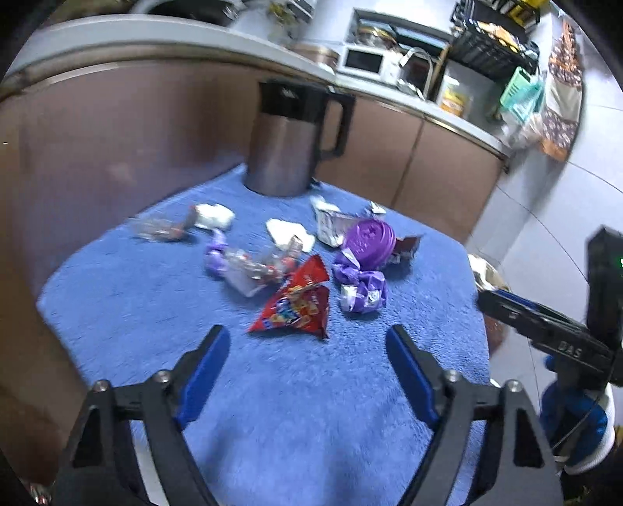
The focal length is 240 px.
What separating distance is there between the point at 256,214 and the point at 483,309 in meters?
0.360

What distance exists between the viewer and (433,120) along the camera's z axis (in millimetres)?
829

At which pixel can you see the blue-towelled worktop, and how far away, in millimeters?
(296, 408), 177 millimeters

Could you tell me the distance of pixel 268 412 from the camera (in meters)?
0.170

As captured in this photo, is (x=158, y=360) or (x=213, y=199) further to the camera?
(x=213, y=199)

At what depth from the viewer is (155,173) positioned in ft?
1.120

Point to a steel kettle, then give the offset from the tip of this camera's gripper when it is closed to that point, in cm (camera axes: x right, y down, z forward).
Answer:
[289, 143], offset (-3.4, -25.8, 28.3)

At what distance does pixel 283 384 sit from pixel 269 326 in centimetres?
5.7

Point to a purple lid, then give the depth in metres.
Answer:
[370, 239], 0.315 metres

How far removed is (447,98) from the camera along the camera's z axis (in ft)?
3.412

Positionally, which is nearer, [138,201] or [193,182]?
[138,201]

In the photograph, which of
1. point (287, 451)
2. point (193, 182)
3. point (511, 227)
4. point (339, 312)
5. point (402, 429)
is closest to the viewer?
point (287, 451)

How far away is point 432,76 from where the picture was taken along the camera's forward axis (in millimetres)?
979

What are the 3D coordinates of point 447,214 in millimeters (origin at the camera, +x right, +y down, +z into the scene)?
(702, -237, 1039)

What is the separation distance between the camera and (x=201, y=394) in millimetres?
73

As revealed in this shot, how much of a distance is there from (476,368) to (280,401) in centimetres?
24.8

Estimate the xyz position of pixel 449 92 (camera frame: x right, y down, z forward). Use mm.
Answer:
(888, -1062, 1021)

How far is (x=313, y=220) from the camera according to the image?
1.390 feet

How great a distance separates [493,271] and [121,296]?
1.234m

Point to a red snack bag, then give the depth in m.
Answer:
(298, 305), 0.225 m

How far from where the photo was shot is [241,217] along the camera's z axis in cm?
38.4
